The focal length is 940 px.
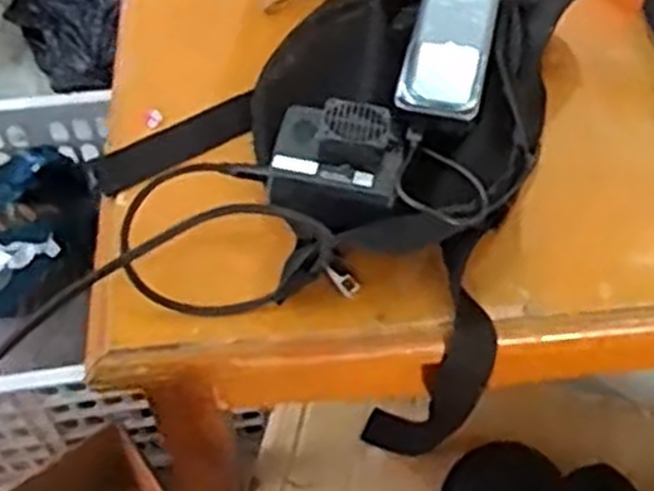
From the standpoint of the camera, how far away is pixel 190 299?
569 mm

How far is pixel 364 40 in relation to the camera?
0.635m

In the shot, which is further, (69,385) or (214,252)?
(69,385)

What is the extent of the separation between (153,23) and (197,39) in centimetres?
3.5

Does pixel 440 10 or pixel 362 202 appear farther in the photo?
pixel 440 10

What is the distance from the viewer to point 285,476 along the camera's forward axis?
81.4 centimetres

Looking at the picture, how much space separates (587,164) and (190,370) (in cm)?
28.7

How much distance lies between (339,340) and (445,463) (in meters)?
0.274

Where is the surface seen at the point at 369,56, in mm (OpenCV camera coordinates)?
(29, -129, 632)

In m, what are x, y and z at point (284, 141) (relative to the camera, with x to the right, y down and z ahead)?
(-0.025, -0.062, 0.563)

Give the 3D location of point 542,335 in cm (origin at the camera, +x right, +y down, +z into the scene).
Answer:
(12.9, 5.4, 56.0)

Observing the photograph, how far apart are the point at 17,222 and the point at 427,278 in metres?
0.547

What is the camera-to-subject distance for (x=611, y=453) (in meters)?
0.795

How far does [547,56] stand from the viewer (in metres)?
0.659

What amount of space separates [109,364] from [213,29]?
0.885 feet

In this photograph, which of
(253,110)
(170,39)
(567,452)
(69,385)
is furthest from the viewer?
(69,385)

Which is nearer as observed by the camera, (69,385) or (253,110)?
(253,110)

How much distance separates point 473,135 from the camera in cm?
58.5

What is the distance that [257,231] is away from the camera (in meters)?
0.583

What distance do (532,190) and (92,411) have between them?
21.69 inches

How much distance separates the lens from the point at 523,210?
1.959ft

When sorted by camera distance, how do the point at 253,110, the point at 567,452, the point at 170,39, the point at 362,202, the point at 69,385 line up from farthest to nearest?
the point at 69,385
the point at 567,452
the point at 170,39
the point at 253,110
the point at 362,202

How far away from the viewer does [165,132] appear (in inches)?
24.92
